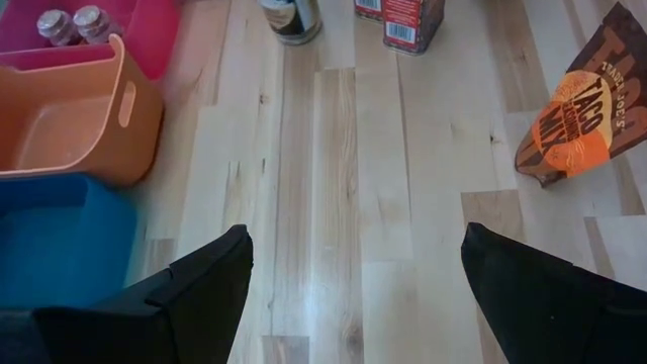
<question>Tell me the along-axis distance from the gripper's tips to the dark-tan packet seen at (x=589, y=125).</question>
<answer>Approximately 11.4 centimeters.</answer>
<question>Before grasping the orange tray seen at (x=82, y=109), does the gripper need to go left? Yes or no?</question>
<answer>Yes.</answer>
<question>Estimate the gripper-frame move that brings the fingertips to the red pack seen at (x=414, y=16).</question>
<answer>Right: 7.0 centimeters, up: 9.8 centimeters, forward: 23.4 centimeters.</answer>
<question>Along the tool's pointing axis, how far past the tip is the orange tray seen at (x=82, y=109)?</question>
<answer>Approximately 30.4 centimeters.</answer>
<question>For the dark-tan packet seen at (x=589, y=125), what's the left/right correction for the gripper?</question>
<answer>Right: 16.0 centimeters.</answer>
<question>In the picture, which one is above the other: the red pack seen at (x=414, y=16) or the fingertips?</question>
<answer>The red pack seen at (x=414, y=16).</answer>
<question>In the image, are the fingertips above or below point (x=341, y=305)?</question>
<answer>Above.</answer>
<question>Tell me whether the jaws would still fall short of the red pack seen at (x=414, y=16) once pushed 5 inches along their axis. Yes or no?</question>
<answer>Yes.</answer>
